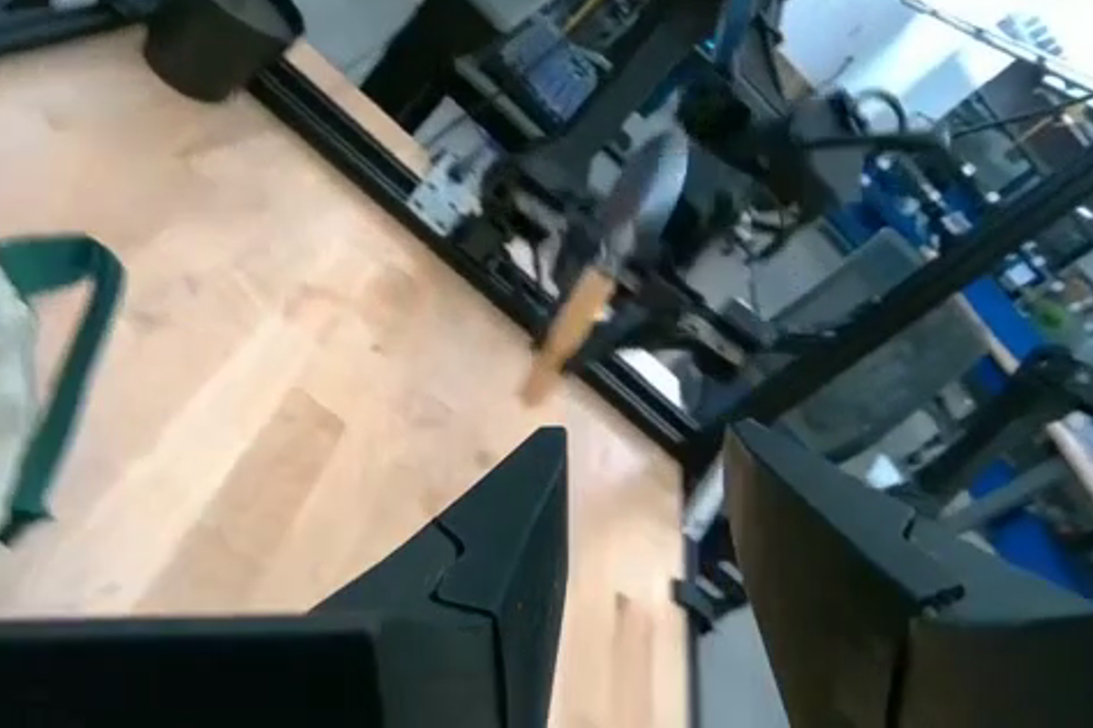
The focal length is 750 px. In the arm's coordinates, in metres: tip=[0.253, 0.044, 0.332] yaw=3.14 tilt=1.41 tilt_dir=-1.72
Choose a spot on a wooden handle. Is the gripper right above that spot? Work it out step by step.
Wooden handle: at (590, 299)
Where the gripper would land: below the image
Offset right in the image ~ 0.094 m
Offset up in the image ~ 0.280 m
Image right, in the arm's axes = (cos(yaw), sin(yaw)) = (cos(3.14), sin(3.14)) = (-1.000, 0.002)
Image up, in the arm's axes = (-sin(yaw), cos(yaw)) = (-0.002, -1.000)
Move = offset right * image right + offset up * image up = 0.094 * (-1.000, 0.002) + 0.280 * (-0.002, -1.000) = (-0.095, -0.280) m
New position = tip + move = (0.253, 0.044) + (-0.095, -0.280) = (0.158, -0.236) m
Distance to move = sqrt((-0.095)**2 + (-0.280)**2) = 0.296 m
Lined up (within 0.02 m)? 0.296 >= 0.02, so no
